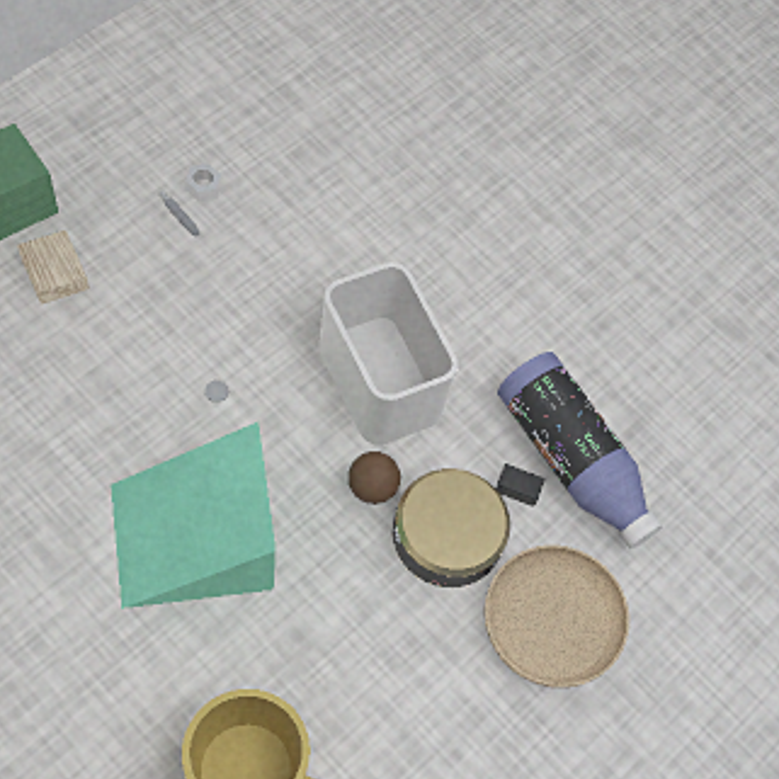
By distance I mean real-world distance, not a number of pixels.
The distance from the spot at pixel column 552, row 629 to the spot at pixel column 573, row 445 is 138 millimetres.
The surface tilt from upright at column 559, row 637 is 90°.
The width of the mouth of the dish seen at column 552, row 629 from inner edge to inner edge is 104 millimetres.
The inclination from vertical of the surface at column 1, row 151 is 90°.
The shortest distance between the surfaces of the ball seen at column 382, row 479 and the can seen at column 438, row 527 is 6 millimetres.
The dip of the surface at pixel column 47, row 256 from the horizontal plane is 0°.
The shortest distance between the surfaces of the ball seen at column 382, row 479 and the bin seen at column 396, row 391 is 16 millimetres.
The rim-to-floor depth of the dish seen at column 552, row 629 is 18 millimetres.
